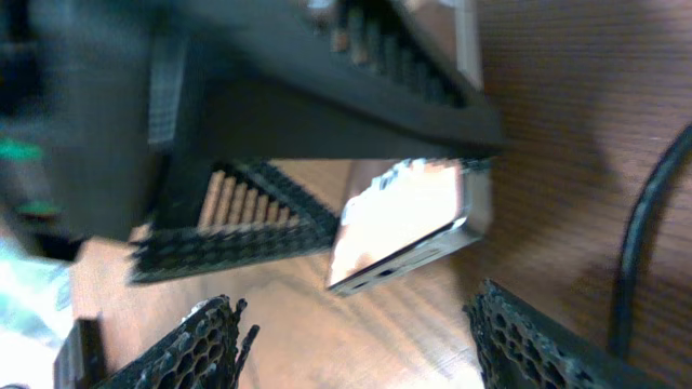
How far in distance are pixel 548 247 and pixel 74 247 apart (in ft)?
0.493

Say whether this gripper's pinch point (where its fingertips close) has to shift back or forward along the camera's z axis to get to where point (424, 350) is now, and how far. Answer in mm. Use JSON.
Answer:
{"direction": "forward", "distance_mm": 46}

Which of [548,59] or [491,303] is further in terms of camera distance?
[548,59]

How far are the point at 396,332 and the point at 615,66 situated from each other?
0.135 m

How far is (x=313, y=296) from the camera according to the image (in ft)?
0.631

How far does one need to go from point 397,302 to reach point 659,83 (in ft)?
0.413

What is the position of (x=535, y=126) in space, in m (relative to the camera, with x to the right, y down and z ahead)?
(0.079, -0.027, 0.142)

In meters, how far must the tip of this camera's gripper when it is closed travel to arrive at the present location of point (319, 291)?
0.098

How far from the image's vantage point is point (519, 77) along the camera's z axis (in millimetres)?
155

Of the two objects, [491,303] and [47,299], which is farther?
[47,299]

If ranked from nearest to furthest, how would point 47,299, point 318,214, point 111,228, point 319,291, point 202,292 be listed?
point 111,228 → point 318,214 → point 319,291 → point 202,292 → point 47,299

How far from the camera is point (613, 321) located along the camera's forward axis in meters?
0.105

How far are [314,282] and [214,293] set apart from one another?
106 mm

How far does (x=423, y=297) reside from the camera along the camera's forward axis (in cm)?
14.9

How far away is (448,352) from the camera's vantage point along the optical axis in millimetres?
134

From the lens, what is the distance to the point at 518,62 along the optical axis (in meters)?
0.158

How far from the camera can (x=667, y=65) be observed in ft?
0.390

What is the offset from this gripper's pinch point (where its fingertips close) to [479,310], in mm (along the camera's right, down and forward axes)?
(34, -6, -8)

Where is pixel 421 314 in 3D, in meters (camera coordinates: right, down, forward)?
(0.033, 0.051, 0.147)

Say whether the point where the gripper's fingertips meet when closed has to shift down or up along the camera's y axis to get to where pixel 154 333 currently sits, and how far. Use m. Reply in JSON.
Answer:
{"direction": "down", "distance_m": 0.088}

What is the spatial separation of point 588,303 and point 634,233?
1.01 inches

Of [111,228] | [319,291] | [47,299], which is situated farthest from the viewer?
[47,299]

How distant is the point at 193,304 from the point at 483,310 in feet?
0.829

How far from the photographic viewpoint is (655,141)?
0.372 feet

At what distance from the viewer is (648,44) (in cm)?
12.5

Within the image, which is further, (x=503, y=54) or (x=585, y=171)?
(x=503, y=54)

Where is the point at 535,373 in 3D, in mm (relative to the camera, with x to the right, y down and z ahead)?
(34, 32, 62)
